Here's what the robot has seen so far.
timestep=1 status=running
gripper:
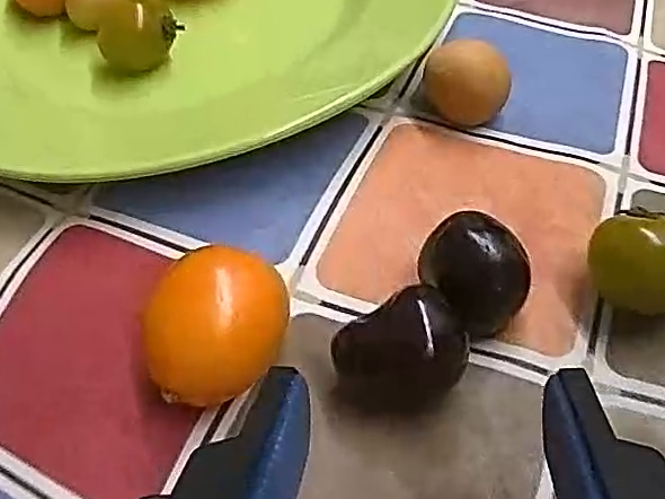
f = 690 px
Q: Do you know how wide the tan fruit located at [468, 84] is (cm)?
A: 2.7
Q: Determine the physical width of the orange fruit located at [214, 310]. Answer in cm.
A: 3.0
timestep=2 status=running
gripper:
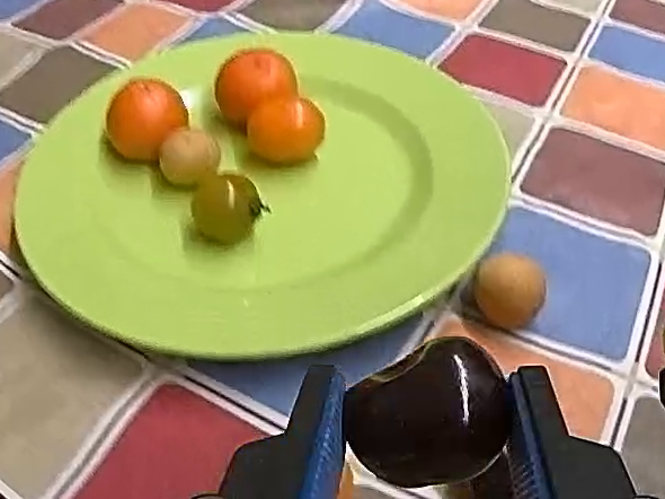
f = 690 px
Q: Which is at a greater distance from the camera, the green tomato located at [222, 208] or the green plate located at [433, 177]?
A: green plate
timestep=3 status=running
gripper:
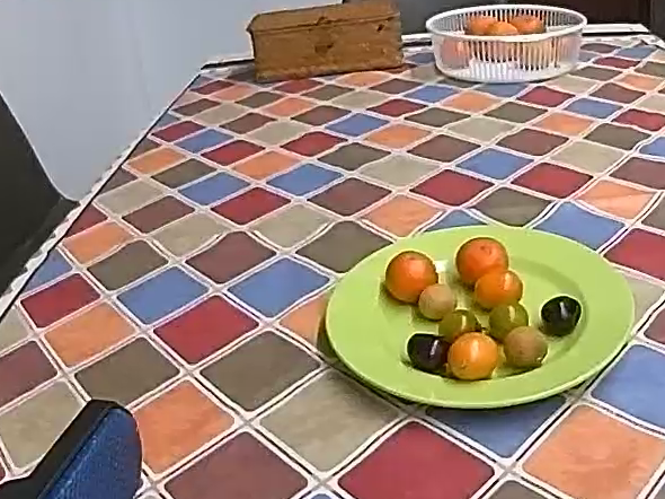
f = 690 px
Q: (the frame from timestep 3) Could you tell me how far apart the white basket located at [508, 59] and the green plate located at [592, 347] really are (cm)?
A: 64.6
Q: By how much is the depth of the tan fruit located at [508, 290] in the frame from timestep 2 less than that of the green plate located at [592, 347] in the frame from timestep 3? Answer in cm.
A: 19.4
